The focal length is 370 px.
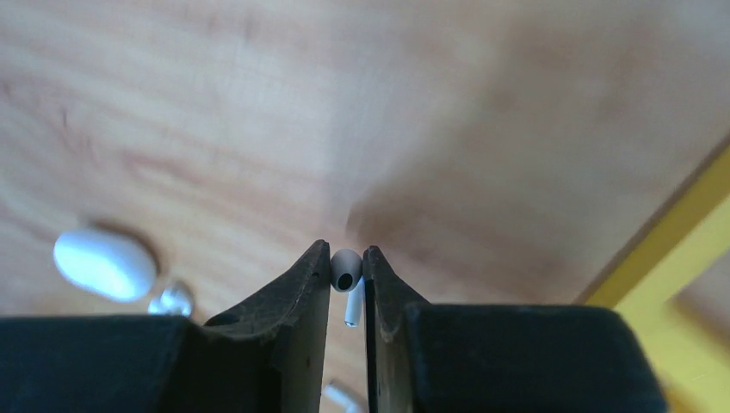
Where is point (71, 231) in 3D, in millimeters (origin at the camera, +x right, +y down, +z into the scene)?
(-176, 16, 223)

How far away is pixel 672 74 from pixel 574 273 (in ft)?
0.227

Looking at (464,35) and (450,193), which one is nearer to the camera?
(464,35)

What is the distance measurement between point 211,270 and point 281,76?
0.124 meters

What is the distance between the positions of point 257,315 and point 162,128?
0.134 metres

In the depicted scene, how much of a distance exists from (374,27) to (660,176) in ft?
0.325

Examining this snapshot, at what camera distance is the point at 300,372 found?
0.075 meters

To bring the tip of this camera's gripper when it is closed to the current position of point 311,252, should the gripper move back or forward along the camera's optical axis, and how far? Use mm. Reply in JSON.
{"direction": "back", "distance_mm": 18}

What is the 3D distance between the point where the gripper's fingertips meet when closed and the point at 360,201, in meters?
0.020

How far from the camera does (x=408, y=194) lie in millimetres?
142

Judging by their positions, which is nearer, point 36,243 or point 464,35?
point 464,35

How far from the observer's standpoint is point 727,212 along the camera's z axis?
0.094 meters

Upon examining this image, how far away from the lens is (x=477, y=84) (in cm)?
11.6

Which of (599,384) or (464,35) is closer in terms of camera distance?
(599,384)

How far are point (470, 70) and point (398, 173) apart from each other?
0.044 meters

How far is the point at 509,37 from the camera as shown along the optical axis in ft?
0.352

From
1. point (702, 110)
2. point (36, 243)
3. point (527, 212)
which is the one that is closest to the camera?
point (702, 110)

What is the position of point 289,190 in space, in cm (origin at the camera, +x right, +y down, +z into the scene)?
(-3.1, -0.6, 16.3)

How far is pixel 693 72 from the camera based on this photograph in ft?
0.314

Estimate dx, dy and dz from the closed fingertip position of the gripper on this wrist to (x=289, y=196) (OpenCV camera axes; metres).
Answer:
(-0.026, -0.021, 0.015)

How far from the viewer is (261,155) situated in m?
0.160

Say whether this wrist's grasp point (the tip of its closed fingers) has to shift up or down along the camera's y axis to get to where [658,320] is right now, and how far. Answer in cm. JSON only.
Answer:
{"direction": "down", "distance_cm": 1.8}

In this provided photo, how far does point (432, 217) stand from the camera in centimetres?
14.3

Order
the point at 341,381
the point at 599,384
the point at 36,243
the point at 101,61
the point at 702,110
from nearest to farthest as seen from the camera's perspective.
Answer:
the point at 599,384, the point at 702,110, the point at 101,61, the point at 341,381, the point at 36,243

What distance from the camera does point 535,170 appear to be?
12.1 cm

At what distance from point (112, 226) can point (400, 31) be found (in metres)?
0.211

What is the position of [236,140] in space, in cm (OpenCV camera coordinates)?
(-5.5, -2.8, 16.1)
